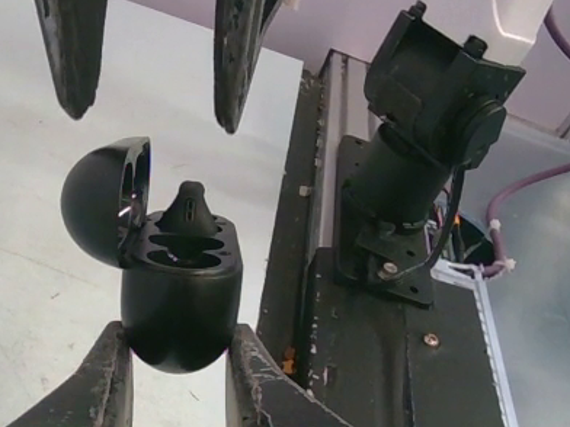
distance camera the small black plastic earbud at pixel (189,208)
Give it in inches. 5.2 inches.
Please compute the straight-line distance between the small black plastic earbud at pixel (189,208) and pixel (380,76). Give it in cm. 32.0 centimeters.
